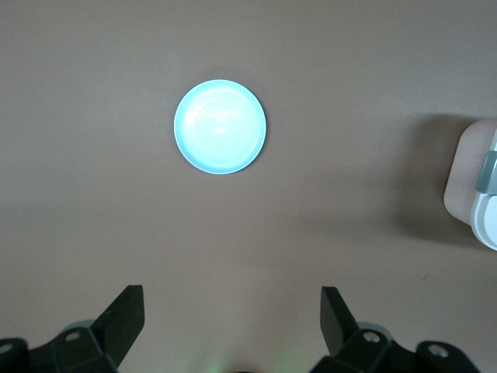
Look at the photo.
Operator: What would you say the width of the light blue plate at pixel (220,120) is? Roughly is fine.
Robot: 0.18 m.
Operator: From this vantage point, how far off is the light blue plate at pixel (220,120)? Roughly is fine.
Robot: 0.60 m.
